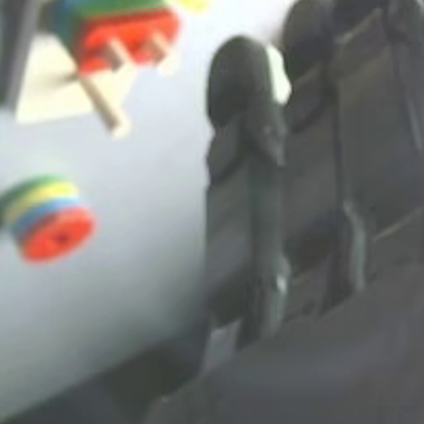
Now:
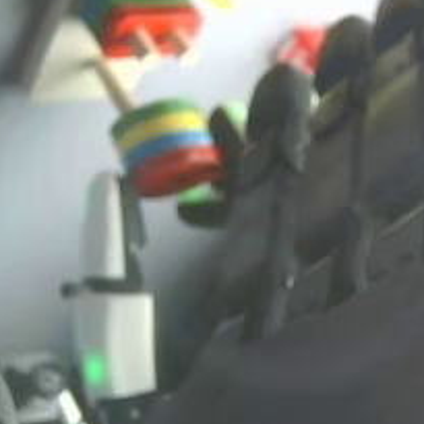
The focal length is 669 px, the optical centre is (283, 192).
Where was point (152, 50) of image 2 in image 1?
[126, 61]
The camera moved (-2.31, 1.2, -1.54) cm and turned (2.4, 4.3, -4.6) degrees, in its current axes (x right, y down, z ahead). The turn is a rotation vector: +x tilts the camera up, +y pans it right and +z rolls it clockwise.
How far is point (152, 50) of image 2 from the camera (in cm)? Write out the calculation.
Match in image 1: (126, 61)
Lens distortion: small
With the camera's turn undone = (126, 61) rotated by (-2.4, -4.3, 4.6) degrees = (84, 73)
Parallax in x = 84 - 152 = -68 px
Pixels from centre = 84 - 283 = -199 px
Depth = (focal length · move right - pixels from centre · move ahead) / parallax = (669 · (-2.31) - (-199) · (-1.54)) / (-68) = (-1545.39 - 306.46) / (-68) = -1851.85 / (-68) = 27.2 cm
